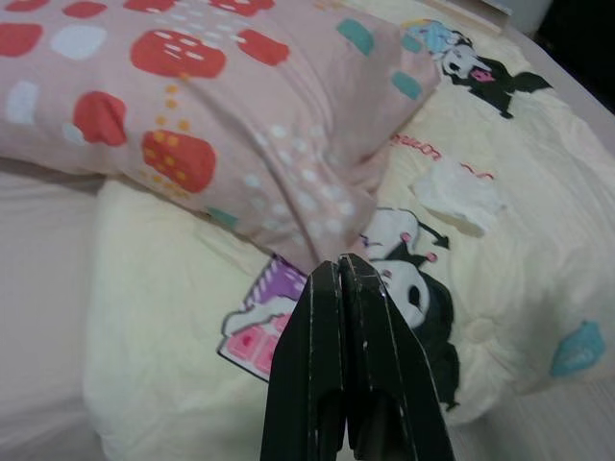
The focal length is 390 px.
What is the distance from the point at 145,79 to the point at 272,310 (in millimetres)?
245

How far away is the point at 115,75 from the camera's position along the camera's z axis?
0.363 meters

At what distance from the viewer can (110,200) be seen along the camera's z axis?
0.420 metres

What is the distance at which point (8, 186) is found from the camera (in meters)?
0.475

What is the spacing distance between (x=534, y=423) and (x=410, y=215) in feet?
2.057

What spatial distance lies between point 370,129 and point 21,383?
1.392ft

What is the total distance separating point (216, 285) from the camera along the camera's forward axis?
0.374 m

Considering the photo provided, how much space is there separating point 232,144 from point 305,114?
7.3 centimetres

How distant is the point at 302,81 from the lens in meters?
0.376

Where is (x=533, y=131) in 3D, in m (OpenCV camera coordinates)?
(0.306, -0.141, 0.544)

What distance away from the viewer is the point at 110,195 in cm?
42.4

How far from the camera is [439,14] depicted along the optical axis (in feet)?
2.389

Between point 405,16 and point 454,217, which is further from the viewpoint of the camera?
point 405,16

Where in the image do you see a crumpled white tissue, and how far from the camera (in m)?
(459, 193), 0.472 m

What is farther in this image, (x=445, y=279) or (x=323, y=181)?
(x=445, y=279)

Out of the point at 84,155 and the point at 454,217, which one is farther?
the point at 454,217

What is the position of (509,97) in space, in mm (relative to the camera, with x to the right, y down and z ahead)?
(298, -205, 593)

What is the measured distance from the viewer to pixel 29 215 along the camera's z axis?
0.453m
